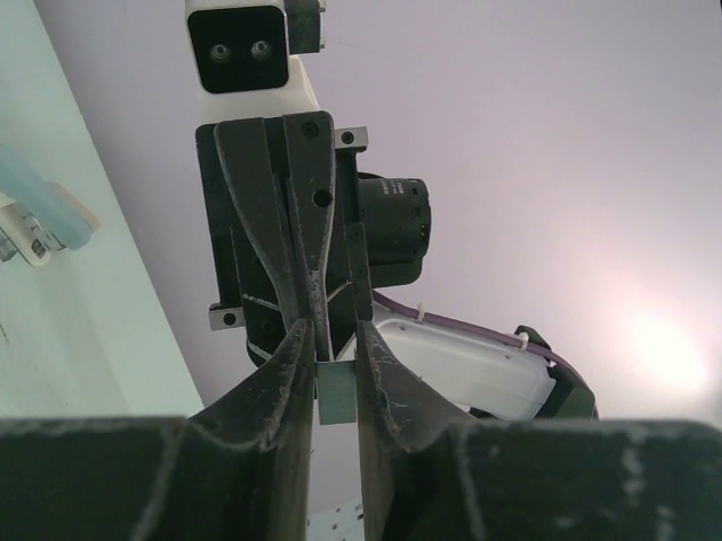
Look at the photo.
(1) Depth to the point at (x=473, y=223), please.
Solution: approximately 30.4 inches
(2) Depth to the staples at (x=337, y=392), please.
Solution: approximately 5.9 inches
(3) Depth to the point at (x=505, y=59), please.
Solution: approximately 28.8 inches
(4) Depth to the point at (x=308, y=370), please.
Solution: approximately 4.2 inches
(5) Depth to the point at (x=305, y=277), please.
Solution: approximately 7.0 inches
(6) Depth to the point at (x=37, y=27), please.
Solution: approximately 23.3 inches
